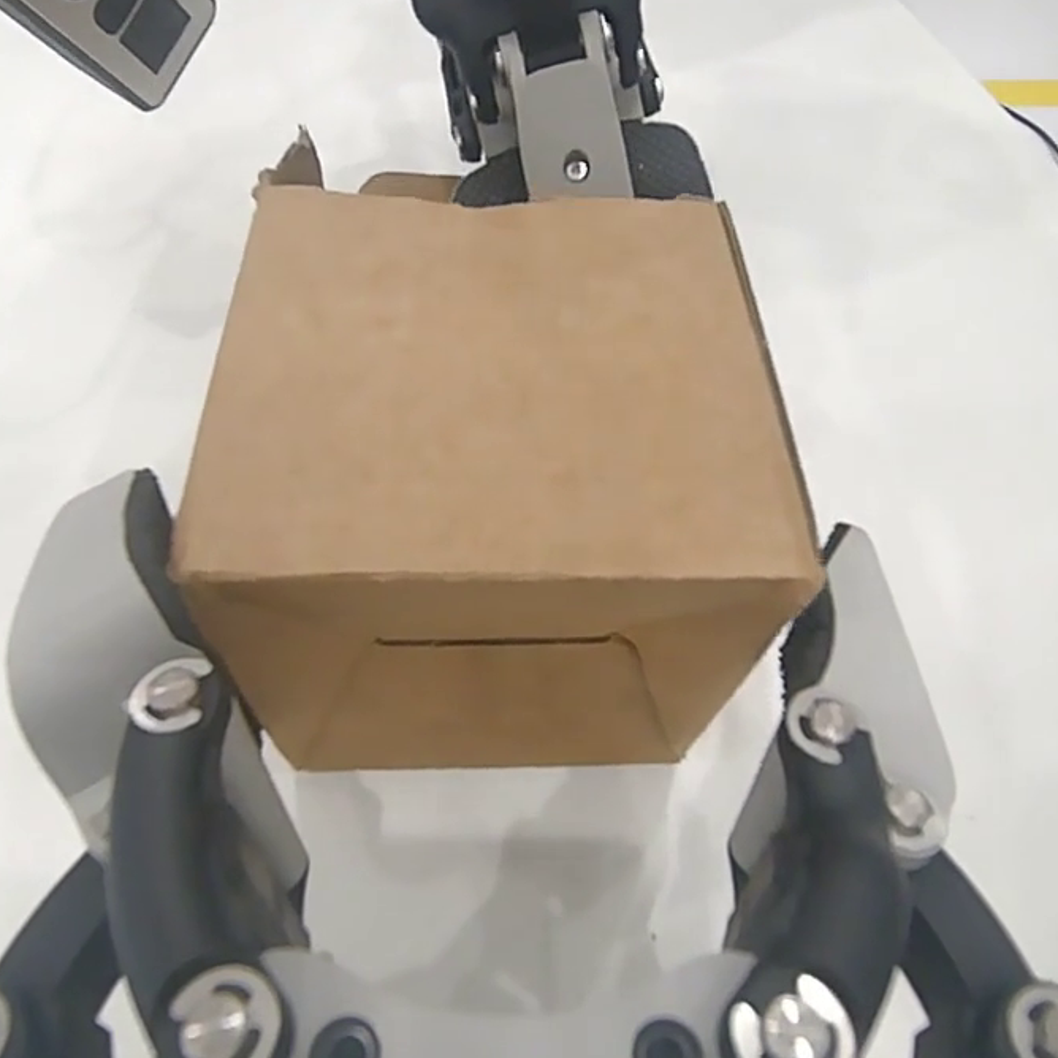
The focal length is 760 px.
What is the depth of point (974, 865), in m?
0.15
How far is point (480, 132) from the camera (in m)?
0.16
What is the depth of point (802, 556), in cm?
9.6
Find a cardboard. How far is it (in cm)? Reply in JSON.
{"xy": [494, 507], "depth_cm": 9.6}
